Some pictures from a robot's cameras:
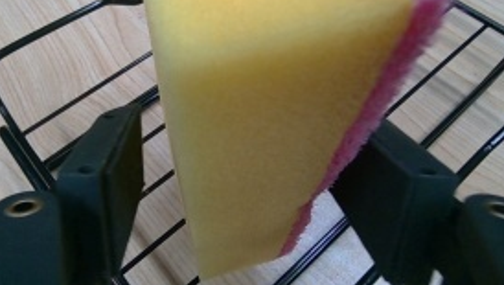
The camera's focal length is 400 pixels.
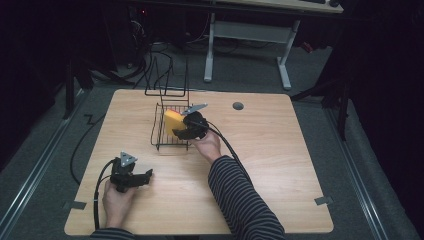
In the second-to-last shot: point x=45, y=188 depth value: 12.2 cm
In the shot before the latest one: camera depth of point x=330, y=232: 17.1 cm
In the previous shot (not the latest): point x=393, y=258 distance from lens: 8.3 cm
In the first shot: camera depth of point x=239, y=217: 8.0 cm
